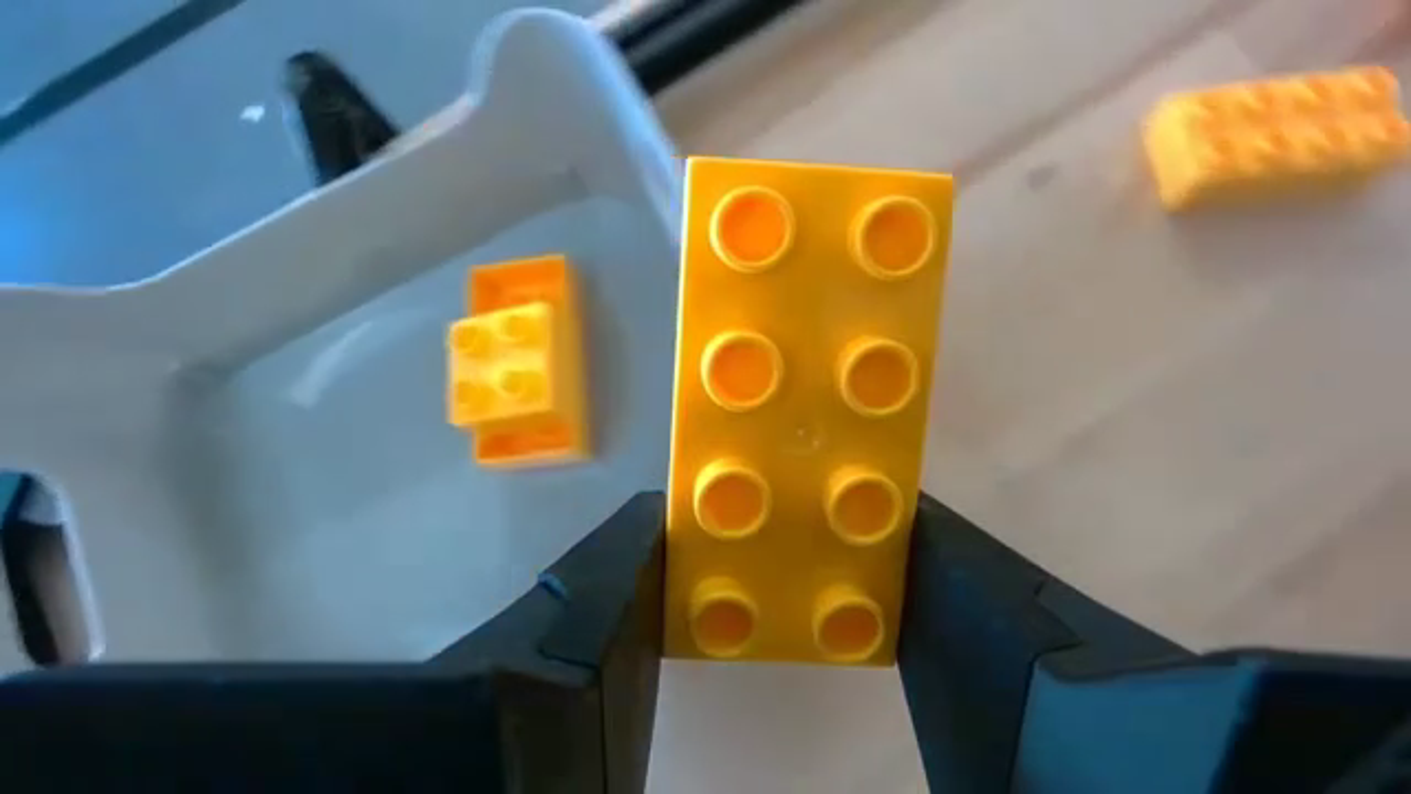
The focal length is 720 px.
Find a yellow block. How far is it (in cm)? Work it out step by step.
Pixel: (816, 239)
Edges: (793, 658), (820, 167)
Span in the image = √((820 − 793)² + (658 − 167)²) = 492 px
Physical span ≈ 6.1 cm
Depth = focal length × physical span ÷ span in the image = 720 × 6.1 ÷ 492 = 8.9 cm
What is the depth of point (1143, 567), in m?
0.217
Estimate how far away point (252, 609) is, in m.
0.238
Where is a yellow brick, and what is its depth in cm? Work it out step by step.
Pixel: (516, 400)
Edges: (448, 365), (580, 358)
Span in the image = √((580 − 448)² + (365 − 358)²) = 132 px
Physical span ≈ 4.0 cm
Depth = focal length × physical span ÷ span in the image = 720 × 4.0 ÷ 132 = 21.8 cm
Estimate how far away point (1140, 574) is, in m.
0.216
